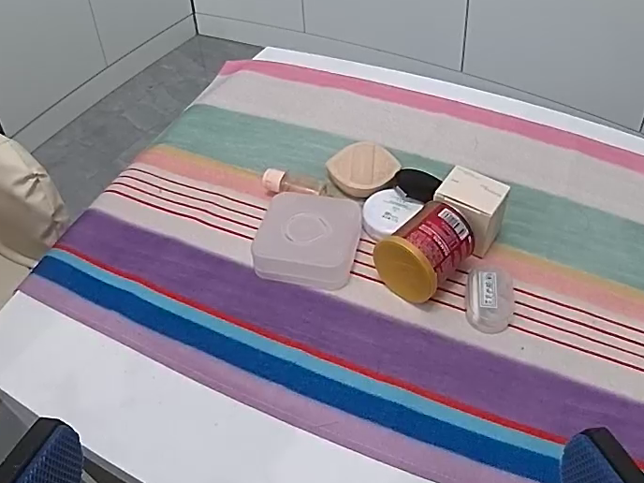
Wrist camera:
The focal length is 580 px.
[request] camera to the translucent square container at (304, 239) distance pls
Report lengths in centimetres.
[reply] 46.8cm
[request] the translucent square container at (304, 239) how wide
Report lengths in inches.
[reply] 3.3in
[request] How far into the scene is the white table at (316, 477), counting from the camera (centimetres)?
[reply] 36.1cm
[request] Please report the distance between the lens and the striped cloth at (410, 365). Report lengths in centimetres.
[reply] 41.3cm
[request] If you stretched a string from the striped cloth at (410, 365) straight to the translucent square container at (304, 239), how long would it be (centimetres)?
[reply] 13.4cm
